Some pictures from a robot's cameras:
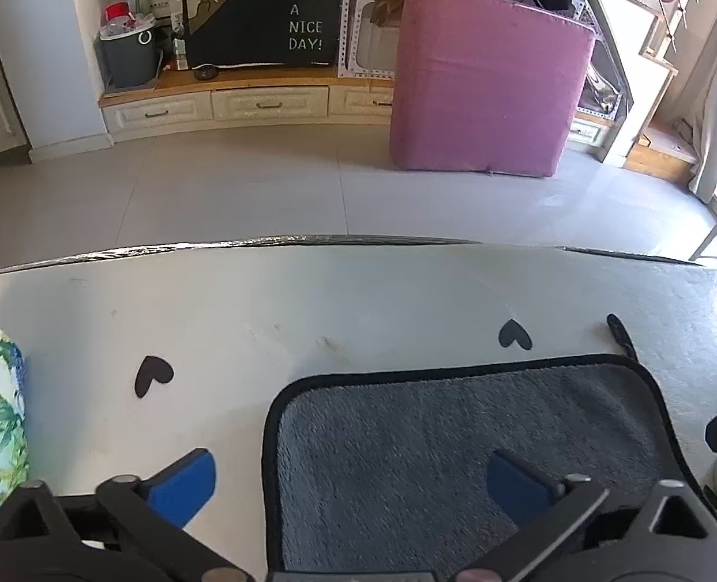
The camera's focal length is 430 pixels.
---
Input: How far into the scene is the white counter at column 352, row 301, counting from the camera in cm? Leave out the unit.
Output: 31.3
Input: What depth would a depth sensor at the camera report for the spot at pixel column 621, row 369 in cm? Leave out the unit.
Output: 28.9
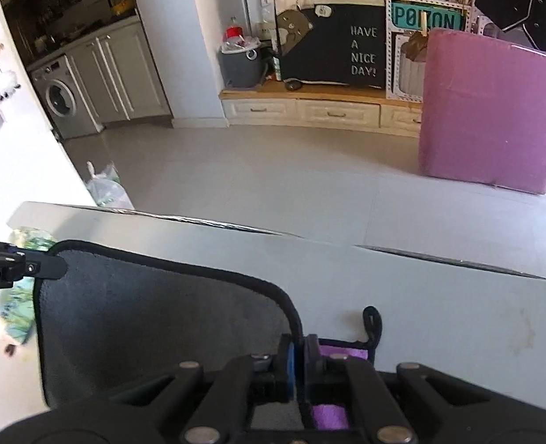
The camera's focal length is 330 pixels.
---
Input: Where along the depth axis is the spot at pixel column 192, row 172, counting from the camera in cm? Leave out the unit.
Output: 186.0
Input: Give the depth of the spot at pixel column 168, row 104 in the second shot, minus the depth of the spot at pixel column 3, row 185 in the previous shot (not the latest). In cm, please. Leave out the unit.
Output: 72.1
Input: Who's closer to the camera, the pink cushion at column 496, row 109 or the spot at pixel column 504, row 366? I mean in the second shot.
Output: spot at pixel column 504, row 366
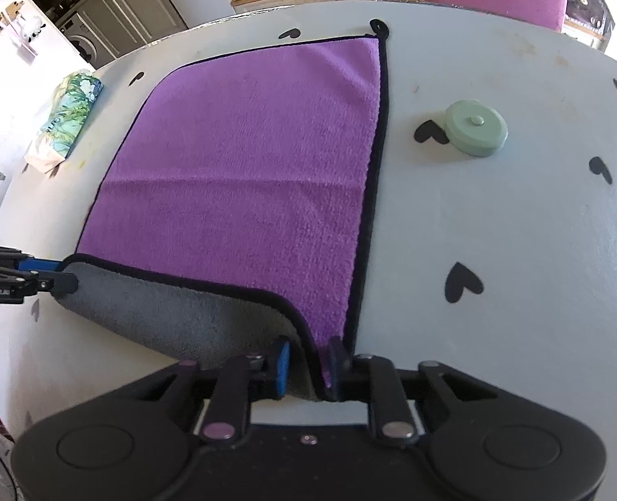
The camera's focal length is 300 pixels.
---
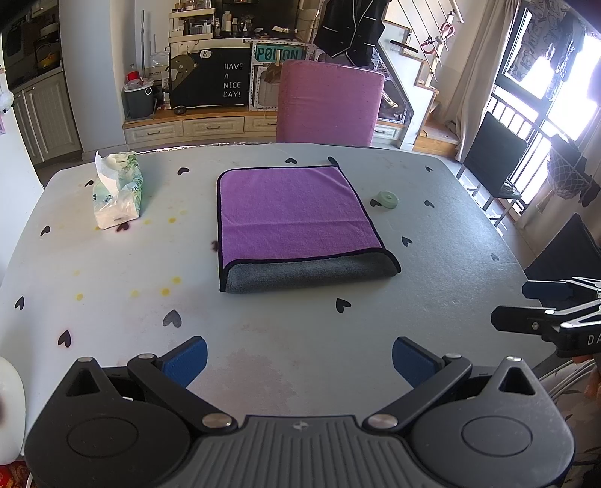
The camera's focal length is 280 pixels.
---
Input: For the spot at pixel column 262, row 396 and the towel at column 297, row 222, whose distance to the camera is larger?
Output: towel at column 297, row 222
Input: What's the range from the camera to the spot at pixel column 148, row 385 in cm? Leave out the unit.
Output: 7.4
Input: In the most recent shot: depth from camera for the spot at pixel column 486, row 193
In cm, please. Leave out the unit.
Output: 205.5
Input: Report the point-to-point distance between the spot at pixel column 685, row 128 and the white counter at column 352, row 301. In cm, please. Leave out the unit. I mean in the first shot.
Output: 300.5
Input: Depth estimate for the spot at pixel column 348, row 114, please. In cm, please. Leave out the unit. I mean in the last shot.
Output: 181.8
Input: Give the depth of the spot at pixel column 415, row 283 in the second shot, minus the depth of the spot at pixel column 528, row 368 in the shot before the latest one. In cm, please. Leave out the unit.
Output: 18.9
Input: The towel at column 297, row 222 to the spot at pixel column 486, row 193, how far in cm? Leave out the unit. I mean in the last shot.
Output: 237.0
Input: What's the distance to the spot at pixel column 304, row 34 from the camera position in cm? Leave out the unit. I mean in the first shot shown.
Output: 151.7
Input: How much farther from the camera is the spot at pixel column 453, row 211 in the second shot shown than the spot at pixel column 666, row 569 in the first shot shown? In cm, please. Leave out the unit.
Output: 130.5
